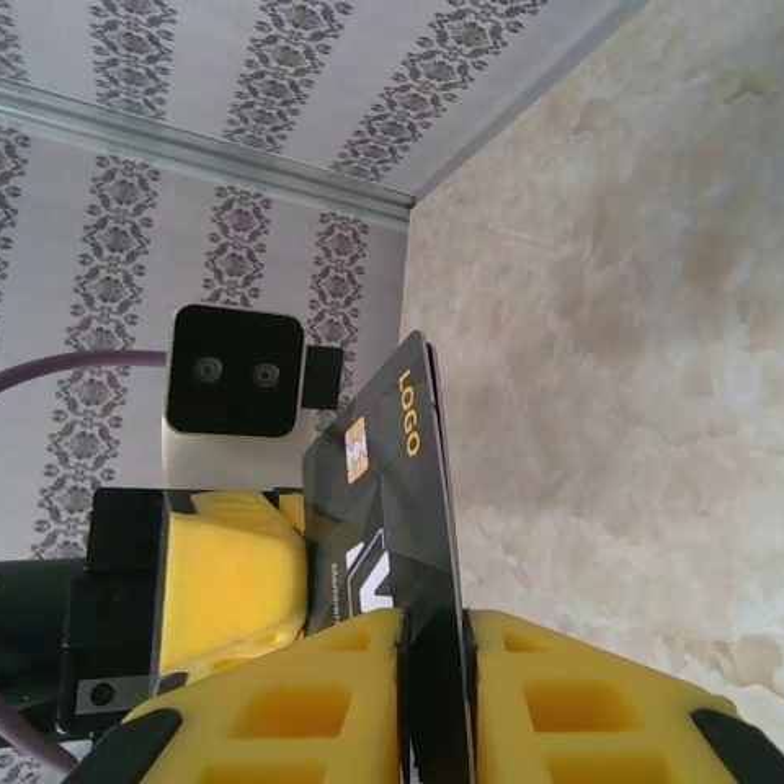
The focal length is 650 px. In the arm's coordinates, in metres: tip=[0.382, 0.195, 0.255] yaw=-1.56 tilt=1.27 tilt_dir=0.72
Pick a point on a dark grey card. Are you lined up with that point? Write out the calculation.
Dark grey card: pixel (404, 539)
Where the gripper would land if lowered straight down: right of the image
Error right in the image ≈ -0.002 m
Error up in the image ≈ 0.015 m
Image right, in the arm's axes = (cos(yaw), sin(yaw)) = (cos(-1.56), sin(-1.56)) = (0.011, -1.000)
Image up, in the arm's axes = (-sin(yaw), cos(yaw)) = (1.000, 0.011)
Move = error right · image right + error up · image up = -0.002 · (0.011, -1.000) + 0.015 · (1.000, 0.011) = (0.015, 0.002) m
New position = tip + move = (0.382, 0.195) + (0.015, 0.002) = (0.397, 0.197) m
Length of the move = √(0.015² + 0.002²) = 0.015 m
Lined up (within 0.02 m)? 0.015 < 0.02, so yes
